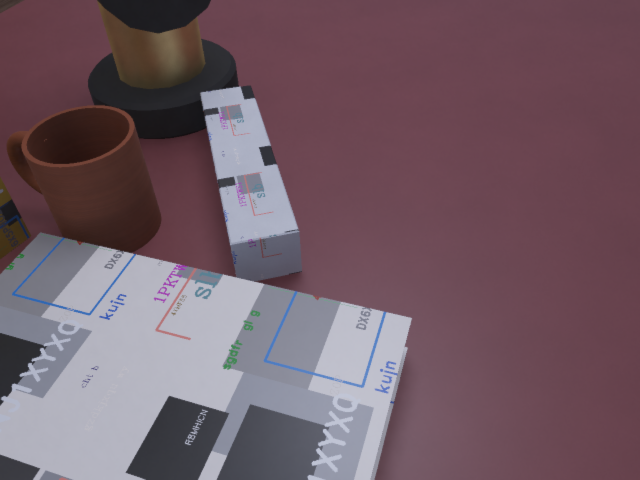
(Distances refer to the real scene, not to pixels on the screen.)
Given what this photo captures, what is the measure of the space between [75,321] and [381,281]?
0.604ft

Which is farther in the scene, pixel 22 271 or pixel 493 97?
pixel 493 97

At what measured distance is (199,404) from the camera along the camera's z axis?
27.8 cm

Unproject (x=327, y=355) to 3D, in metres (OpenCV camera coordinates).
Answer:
(0.004, 0.060, 0.297)

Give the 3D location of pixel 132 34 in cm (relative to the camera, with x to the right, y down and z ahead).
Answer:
(-14.8, -16.2, 45.2)

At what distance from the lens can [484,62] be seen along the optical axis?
1.888ft

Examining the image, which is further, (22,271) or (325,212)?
(325,212)

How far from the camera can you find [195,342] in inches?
11.99

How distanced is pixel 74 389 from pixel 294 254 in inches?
5.80

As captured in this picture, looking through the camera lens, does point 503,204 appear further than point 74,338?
Yes

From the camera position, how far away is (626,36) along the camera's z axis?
0.608 metres

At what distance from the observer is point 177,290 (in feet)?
1.086

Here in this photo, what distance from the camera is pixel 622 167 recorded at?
17.66 inches

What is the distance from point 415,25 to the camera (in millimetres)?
640

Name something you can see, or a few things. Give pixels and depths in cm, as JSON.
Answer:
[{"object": "mug", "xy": [95, 187], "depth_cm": 35.0}]

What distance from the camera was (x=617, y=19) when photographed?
0.638 metres

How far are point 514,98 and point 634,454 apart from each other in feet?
1.110

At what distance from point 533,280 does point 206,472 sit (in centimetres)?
23.2
